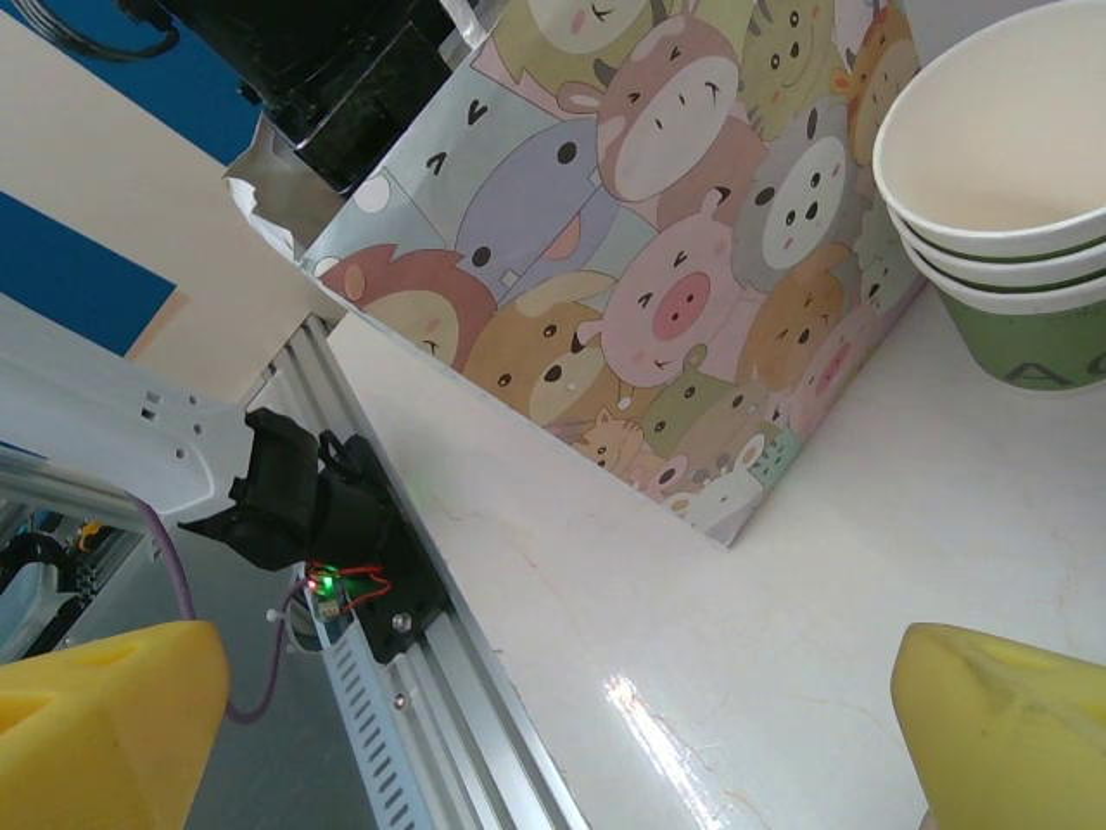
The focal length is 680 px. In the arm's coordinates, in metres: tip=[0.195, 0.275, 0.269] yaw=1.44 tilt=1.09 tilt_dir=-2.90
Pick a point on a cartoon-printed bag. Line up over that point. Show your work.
Cartoon-printed bag: pixel (628, 223)
Going straight down, the gripper lands at: (906, 747)
Error right in the image ≈ -0.014 m
Error up in the image ≈ 0.134 m
Image right, in the arm's axes = (cos(yaw), sin(yaw)) = (cos(1.44), sin(1.44)) = (0.130, 0.991)
Image up, in the arm's axes = (-sin(yaw), cos(yaw)) = (-0.991, 0.130)
Move = error right × image right + error up × image up = -0.014 × (0.130, 0.991) + 0.134 × (-0.991, 0.130) = (-0.135, 0.004) m
Target = tip + move = (0.195, 0.275) + (-0.135, 0.004) = (0.060, 0.279) m
Distance to move = √((-0.135)² + 0.004²) = 0.135 m
Lined up before the move (within 0.02 m)? 0.135 ≥ 0.02, so no
